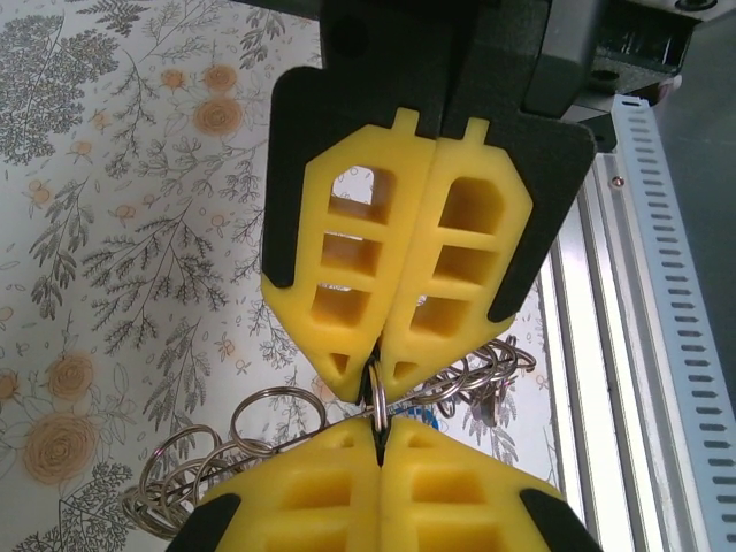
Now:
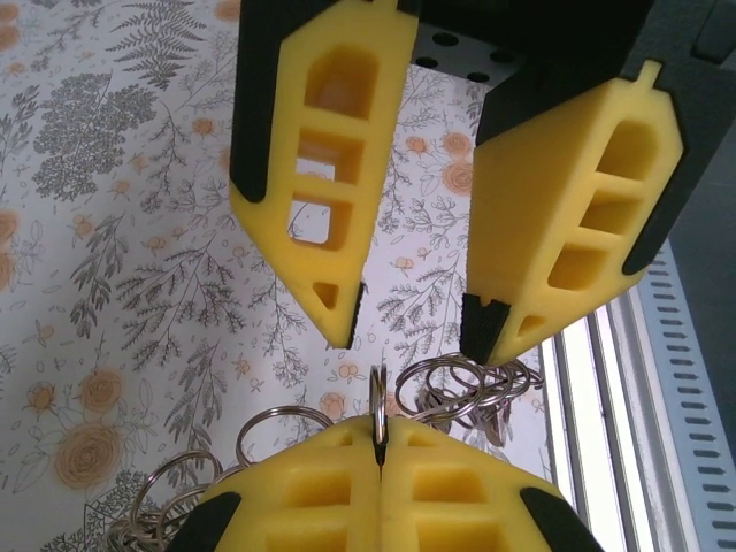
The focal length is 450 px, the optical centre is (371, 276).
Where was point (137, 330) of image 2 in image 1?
[108, 309]
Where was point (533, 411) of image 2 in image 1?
[537, 388]
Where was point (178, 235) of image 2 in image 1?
[150, 202]
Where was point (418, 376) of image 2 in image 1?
hidden
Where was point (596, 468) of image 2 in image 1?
[601, 446]
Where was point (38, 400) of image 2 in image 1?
[1, 389]
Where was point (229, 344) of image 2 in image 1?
[211, 323]
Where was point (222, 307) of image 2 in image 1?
[202, 282]
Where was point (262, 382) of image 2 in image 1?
[249, 363]
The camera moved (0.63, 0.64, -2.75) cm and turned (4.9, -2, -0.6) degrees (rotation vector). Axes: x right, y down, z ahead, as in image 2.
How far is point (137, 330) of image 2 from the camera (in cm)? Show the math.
Same point in image 1: (108, 309)
Lens distortion: small
Without the rotation = (108, 309) rotated by (-4.9, 2, 0.6) degrees = (126, 344)
Disparity in y = 344 - 330 = 14 px
Pixels from centre = 344 - 276 = 68 px
Depth = (focal length × move down - pixels from centre × move ahead) / disparity = (450 × 0.64 - 68 × (-2.75)) / 14 = (288 - (-187)) / 14 = 475 / 14 = 33.9 cm
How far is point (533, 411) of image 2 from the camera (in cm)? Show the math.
Same point in image 1: (537, 388)
Lens distortion: small
Without the rotation = (537, 388) rotated by (-4.9, 2, 0.6) degrees = (558, 434)
Disparity in x = 558 - 533 = 25 px
Pixels from centre = 558 - 371 = 187 px
Depth = (focal length × move right - pixels from centre × move ahead) / disparity = (450 × 0.63 - 187 × (-2.75)) / 25 = (283.5 - (-514.25)) / 25 = 797.75 / 25 = 31.9 cm
